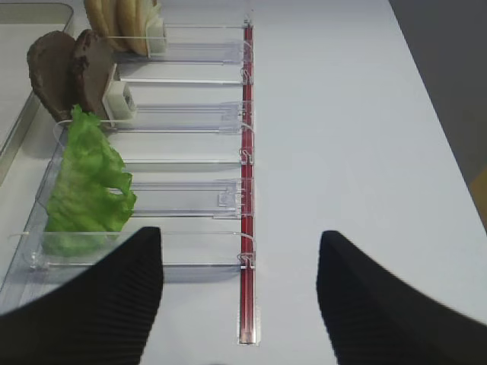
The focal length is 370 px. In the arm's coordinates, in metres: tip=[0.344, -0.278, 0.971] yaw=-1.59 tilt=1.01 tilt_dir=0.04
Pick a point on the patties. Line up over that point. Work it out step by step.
Patties: at (75, 72)
Spot straight below the gripper: (264, 350)
Gap right in the picture ≈ -0.149 m
Gap up in the picture ≈ 0.198 m
Picture right, in the arm's axes = (cos(yaw), sin(yaw)) = (cos(-1.59), sin(-1.59)) = (-0.019, -1.000)
Picture up, in the arm's axes = (-sin(yaw), cos(yaw)) = (1.000, -0.019)
Move = gap right * picture right + gap up * picture up = -0.149 * (-0.019, -1.000) + 0.198 * (1.000, -0.019) = (0.201, 0.145) m
New position = tip + move = (0.344, -0.278) + (0.201, 0.145) = (0.545, -0.133) m
Distance to move = sqrt(0.201^2 + 0.145^2) = 0.248 m
Lined up before the move (within 0.02 m)? 0.248 >= 0.02, so no
